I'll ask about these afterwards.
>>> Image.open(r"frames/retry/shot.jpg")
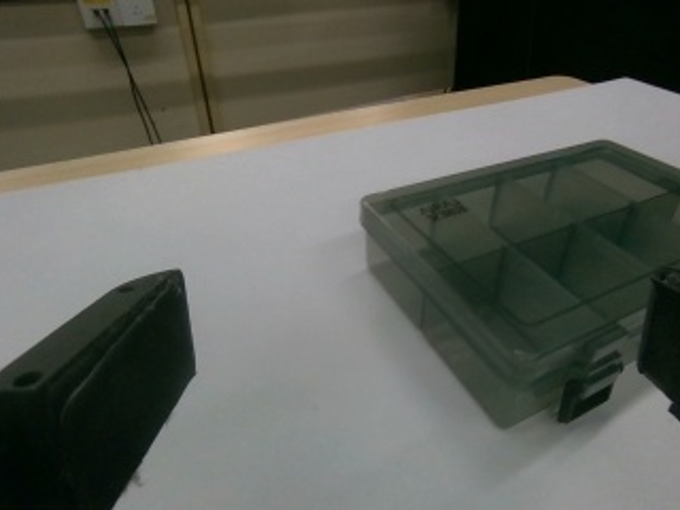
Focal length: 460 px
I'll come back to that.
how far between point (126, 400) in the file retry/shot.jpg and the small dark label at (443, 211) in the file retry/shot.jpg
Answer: Approx. 20 cm.
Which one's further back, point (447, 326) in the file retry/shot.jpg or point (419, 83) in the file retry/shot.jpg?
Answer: Point (419, 83) in the file retry/shot.jpg.
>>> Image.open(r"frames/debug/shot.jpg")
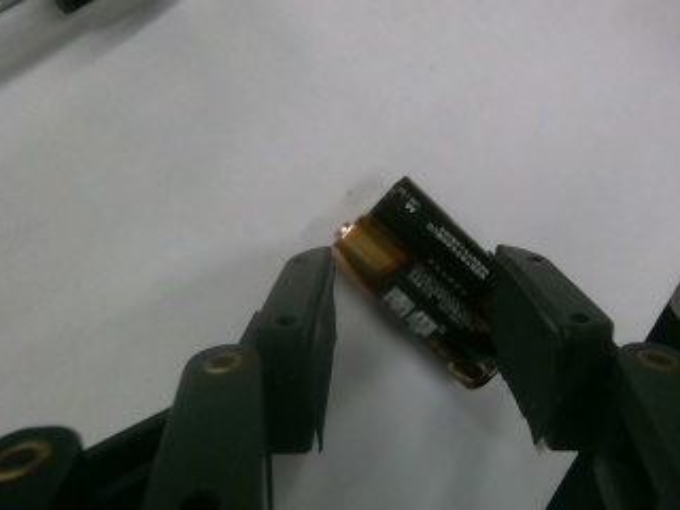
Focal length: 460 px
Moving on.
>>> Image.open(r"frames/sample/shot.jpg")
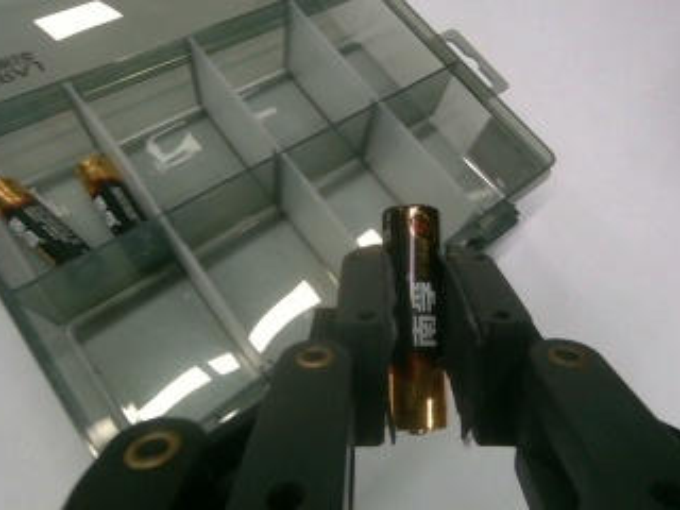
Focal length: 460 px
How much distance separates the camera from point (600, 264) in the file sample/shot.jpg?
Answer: Approx. 23 cm.
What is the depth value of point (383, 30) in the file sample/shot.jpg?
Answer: Approx. 23 cm.
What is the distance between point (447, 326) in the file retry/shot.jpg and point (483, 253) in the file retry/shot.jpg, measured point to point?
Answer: Approx. 4 cm.
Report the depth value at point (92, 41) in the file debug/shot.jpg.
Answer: Approx. 12 cm.
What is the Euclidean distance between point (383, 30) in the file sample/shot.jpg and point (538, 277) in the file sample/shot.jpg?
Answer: Approx. 15 cm.
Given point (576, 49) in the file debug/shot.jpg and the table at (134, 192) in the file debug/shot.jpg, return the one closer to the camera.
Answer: The table at (134, 192) in the file debug/shot.jpg.
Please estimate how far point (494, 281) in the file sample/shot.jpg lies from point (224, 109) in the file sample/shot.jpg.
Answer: Approx. 15 cm.
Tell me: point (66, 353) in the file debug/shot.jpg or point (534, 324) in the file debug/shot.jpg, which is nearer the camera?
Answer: Point (534, 324) in the file debug/shot.jpg.
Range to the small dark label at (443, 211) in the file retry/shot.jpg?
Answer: Approx. 25 cm.
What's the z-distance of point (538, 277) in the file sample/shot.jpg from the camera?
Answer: Approx. 22 cm.
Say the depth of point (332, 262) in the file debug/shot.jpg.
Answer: Approx. 10 cm.
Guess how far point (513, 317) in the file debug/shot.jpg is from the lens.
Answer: Approx. 8 cm.
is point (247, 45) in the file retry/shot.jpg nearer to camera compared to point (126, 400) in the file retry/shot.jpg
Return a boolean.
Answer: False
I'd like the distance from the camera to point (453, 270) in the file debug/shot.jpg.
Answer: Approx. 11 cm.
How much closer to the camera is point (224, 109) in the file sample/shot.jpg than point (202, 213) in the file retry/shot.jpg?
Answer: 13 cm.
